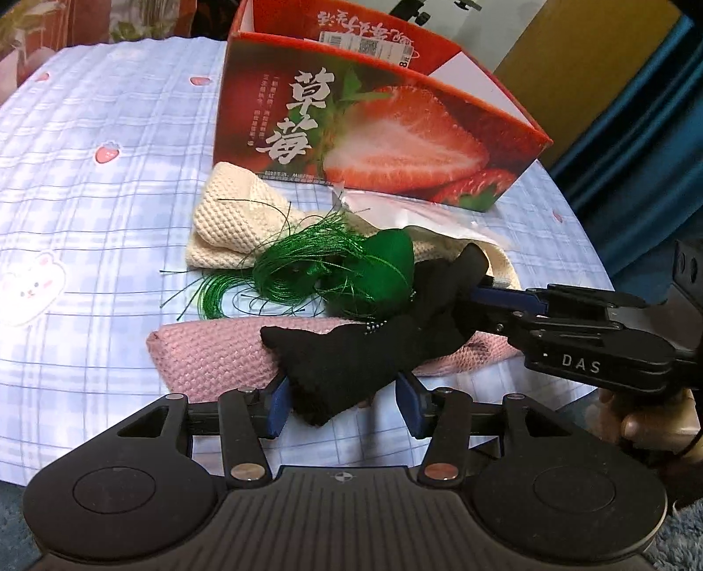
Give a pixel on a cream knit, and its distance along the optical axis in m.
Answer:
(229, 224), 0.182 m

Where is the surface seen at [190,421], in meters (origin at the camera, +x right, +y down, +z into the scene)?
(-0.047, 0.038, 0.087)

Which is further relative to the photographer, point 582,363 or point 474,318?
point 474,318

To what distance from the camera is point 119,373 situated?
156 mm

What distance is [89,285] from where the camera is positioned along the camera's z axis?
16.8 centimetres

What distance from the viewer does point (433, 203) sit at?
32.7cm

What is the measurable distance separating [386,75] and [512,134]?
137mm

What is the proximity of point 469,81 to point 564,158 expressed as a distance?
0.62 metres

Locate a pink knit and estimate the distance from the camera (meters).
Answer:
[211,346], 0.153 meters

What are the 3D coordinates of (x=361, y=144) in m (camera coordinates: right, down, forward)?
(0.013, -0.121, 0.242)

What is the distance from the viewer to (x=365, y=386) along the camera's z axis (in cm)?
15.3

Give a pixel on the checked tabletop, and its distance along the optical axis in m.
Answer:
(110, 197), 0.200 m

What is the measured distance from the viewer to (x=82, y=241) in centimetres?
17.7

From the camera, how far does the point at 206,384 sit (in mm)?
148

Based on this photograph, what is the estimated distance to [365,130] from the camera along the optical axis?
22.9cm

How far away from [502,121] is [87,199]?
0.35 meters

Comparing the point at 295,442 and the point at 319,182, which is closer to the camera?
the point at 295,442

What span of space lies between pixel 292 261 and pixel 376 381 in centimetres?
8.5

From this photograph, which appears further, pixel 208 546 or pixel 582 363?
pixel 582 363

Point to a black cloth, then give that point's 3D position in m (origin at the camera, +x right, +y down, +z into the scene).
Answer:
[351, 356], at (0.003, 0.028, 0.150)

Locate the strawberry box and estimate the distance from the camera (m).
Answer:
(395, 131), 0.233 m

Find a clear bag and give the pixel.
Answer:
[418,215]

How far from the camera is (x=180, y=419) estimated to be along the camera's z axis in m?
0.08
